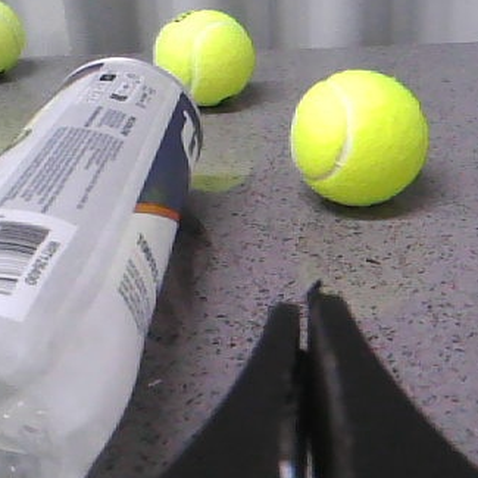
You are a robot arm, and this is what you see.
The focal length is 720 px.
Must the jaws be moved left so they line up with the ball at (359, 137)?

no

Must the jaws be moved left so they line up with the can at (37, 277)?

yes

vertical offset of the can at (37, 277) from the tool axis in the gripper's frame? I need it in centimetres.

down 2.4 centimetres

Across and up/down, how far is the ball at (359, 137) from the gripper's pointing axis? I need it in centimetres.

right 2.5 centimetres / down 3.7 centimetres

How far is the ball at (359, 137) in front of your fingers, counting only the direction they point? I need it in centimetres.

approximately 21.3 centimetres

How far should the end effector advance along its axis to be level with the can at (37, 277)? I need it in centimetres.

approximately 6.5 centimetres

